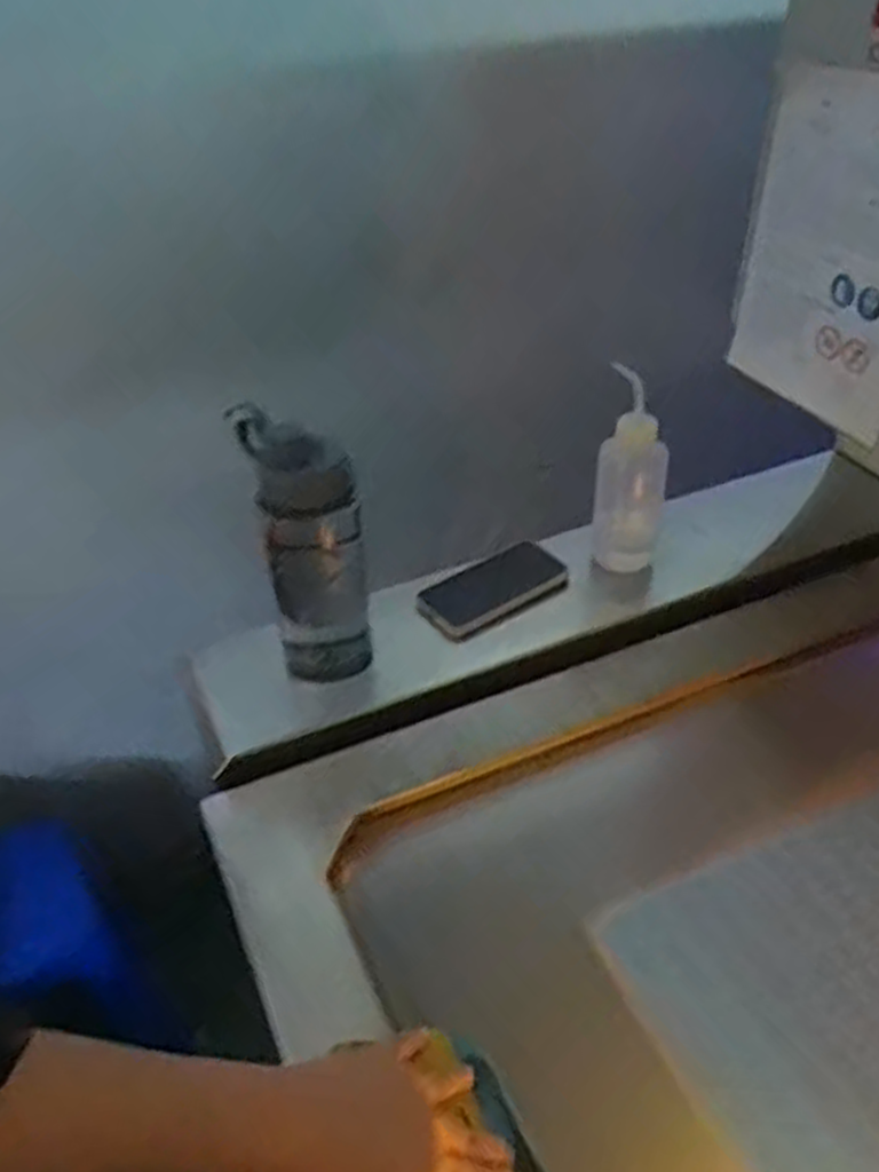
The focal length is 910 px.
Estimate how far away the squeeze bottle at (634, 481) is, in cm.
91.3
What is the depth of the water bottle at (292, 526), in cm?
82.3
